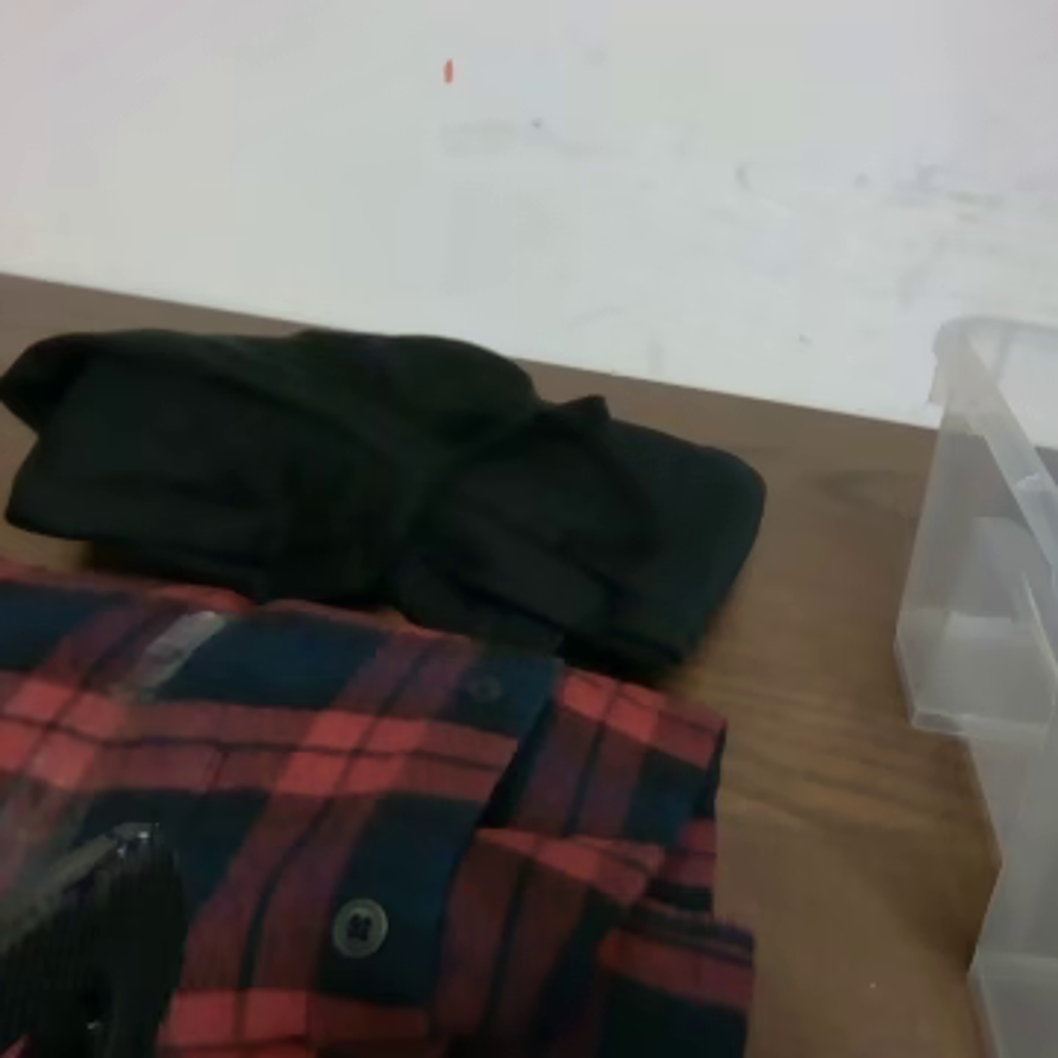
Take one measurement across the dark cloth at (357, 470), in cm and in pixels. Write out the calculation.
True span ≈ 31.8 cm
Endpoints: (1, 395), (743, 552)
Span in the image = √((743 − 1)² + (552 − 395)²) = 758 px
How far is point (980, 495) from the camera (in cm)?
31.4
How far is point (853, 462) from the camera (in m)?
0.554
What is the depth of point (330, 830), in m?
0.207
